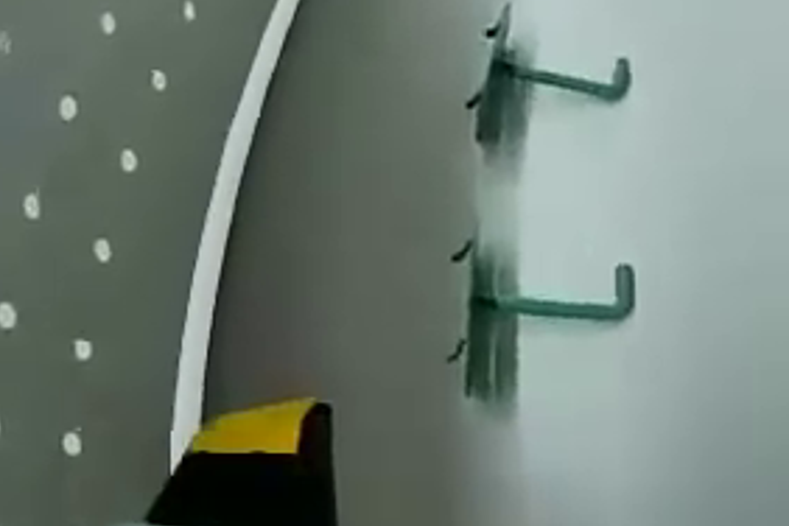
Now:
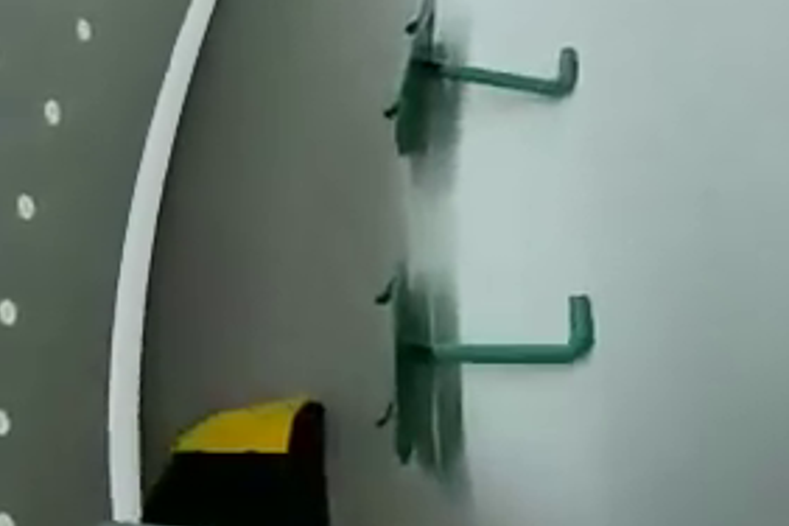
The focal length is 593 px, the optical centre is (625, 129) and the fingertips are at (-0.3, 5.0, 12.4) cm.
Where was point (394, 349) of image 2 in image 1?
[468, 296]
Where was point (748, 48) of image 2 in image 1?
[778, 66]
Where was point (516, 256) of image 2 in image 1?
[572, 230]
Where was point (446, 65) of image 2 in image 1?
[517, 67]
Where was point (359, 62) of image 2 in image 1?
[438, 63]
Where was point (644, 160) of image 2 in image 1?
[685, 157]
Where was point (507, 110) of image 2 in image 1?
[569, 108]
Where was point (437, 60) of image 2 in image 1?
[511, 62]
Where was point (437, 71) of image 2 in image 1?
[511, 71]
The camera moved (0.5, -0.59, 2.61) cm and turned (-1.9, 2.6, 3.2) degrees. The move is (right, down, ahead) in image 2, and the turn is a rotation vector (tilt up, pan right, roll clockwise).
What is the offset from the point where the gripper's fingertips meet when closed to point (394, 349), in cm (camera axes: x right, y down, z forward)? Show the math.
Same point in image 1: (468, 296)
Lens distortion: too large to triangulate
Depth: about 10.9 cm
Right of the camera: about -4.7 cm
Down from the camera: about 4.5 cm
Offset = (right, down, depth) - fingertips = (-4.7, 4.5, 10.9) - (-0.3, 5.0, 12.4) = (-4.4, -0.5, -1.5) cm
Would closing now pinch that exact spot? maybe
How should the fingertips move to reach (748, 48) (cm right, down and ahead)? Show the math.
Same point in image 1: (778, 66)
Lens distortion: small
With the camera's turn undone = (778, 66) rotated by (1.9, -2.6, -3.2) degrees = (746, 39)
Parallax in y = 39 - 48 = -9 px, too small to triangulate
Depth: about 16.1 cm
Right of the camera = (x - centre x) * depth / focal length = (748 - 625) * 16.1 / 593 = 3.3 cm
Down from the camera = (y - centre y) * depth / focal length = (48 - 129) * 16.1 / 593 = -2.2 cm
Offset = (right, down, depth) - fingertips = (3.3, -2.2, 16.1) - (-0.3, 5.0, 12.4) = (3.6, -7.2, 3.7) cm
Would closing now pinch that exact spot? no
